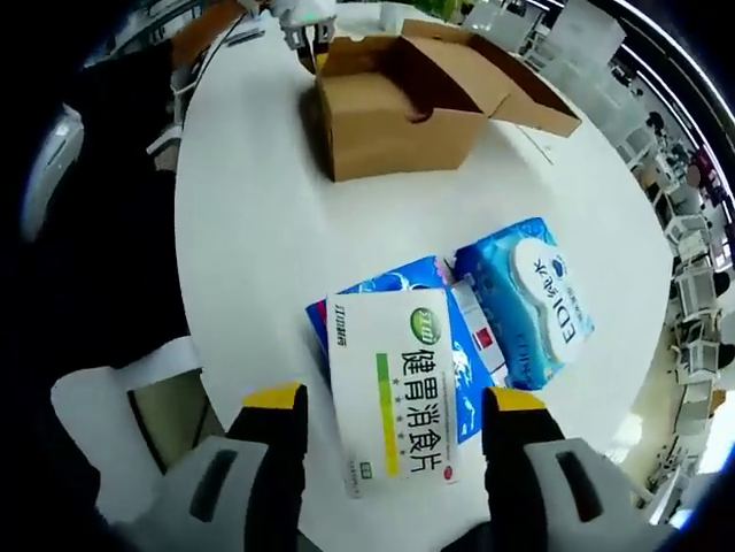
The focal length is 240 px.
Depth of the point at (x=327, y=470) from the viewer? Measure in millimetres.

Depth: 166mm.

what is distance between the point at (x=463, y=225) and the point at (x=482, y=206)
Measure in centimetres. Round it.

4cm

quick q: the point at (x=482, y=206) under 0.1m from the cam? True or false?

false

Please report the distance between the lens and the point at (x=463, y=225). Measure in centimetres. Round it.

Roughly 25cm.

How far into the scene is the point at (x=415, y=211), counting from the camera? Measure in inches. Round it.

Its depth is about 10in.

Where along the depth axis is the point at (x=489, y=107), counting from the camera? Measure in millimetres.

About 187mm from the camera.

